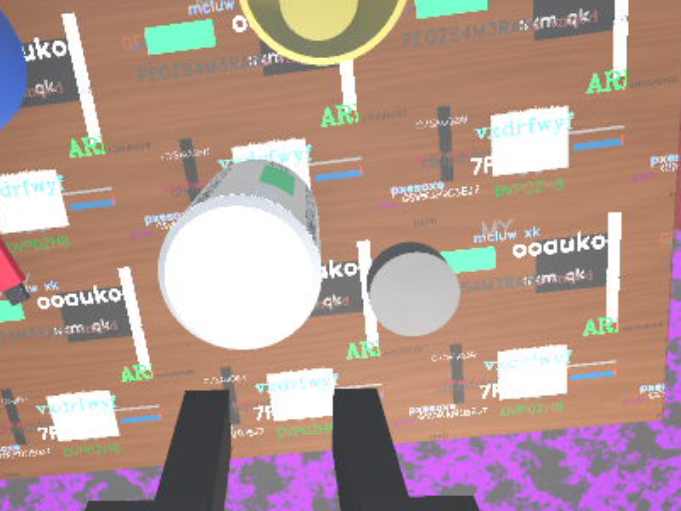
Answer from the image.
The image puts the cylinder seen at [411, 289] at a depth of 358mm.
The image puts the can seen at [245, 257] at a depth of 253mm.
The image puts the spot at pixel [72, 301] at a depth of 371mm.
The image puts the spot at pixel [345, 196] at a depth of 360mm.
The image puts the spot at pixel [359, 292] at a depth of 380mm.
